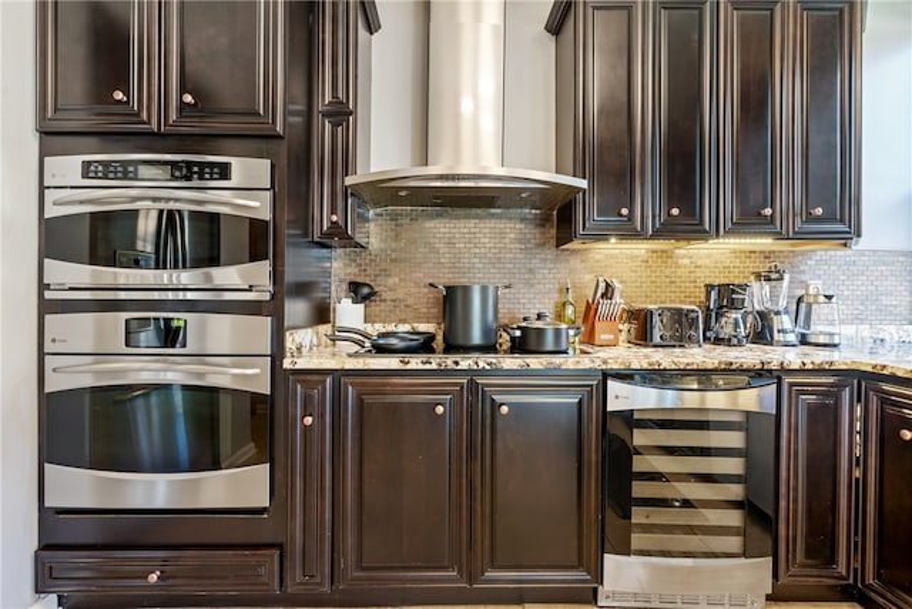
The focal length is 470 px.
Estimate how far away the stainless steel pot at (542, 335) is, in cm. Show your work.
Opposite edges: (503, 329), (580, 329)
True size ≈ 30.3 cm
Size in the image = 580 − 503 = 77 px
Distance from the camera = focal length × true size / size in the image = 470 × 30.3 / 77 = 184.9 cm
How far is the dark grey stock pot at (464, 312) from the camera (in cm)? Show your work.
Opposite edges: (428, 286), (510, 286)
True size ≈ 33.8 cm
Size in the image = 510 − 428 = 82 px
Distance from the camera = focal length × true size / size in the image = 470 × 33.8 / 82 = 193.7 cm
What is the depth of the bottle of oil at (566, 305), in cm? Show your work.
Opposite edges: (567, 280), (567, 324)
True size ≈ 21.6 cm
Size in the image = 324 − 280 = 44 px
Distance from the camera = focal length × true size / size in the image = 470 × 21.6 / 44 = 230.7 cm
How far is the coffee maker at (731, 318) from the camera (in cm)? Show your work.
Opposite edges: (729, 282), (729, 345)
True size ≈ 28.7 cm
Size in the image = 345 − 282 = 63 px
Distance from the camera = focal length × true size / size in the image = 470 × 28.7 / 63 = 214.1 cm
